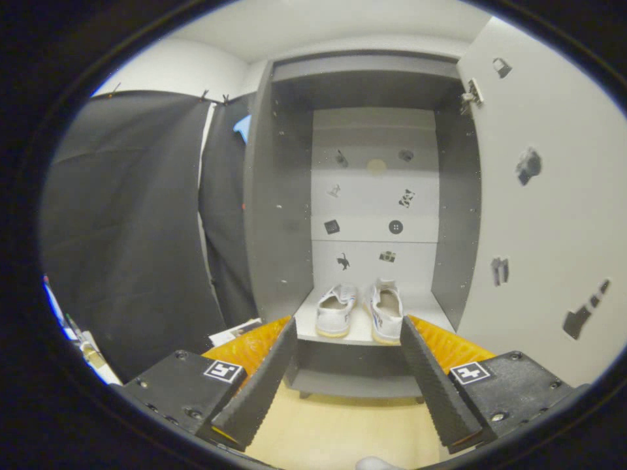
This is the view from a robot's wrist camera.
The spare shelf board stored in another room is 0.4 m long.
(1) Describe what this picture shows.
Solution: A two-fingered gripper with black and orange fingers faces an open grey cabinet that holds a pair of white shoes on a shelf, with black sheets hanging to the left.
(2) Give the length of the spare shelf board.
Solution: The spare shelf board is 0.4 m long.
(3) What is the distance between the shoes @ <387, 326> and the surface at <203, 135>, measured point to point in cm? Tell me briefly.
Solution: Just about 132.7 cm.
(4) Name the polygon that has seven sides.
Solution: A heptagon
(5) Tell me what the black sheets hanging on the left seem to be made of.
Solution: Fabric
(6) please estimate depth for the shoe cabinet @ <279, 196>
Measure in cm. Tell me briefly.
Solution: Its depth is about 40.9 cm.
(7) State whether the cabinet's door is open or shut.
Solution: The cabinet's door is open.
(8) For this image, is the camera closer to the shoes @ <387, 326> or not, when compared with the surface at <203, 135>? Yes or no?
Solution: Yes
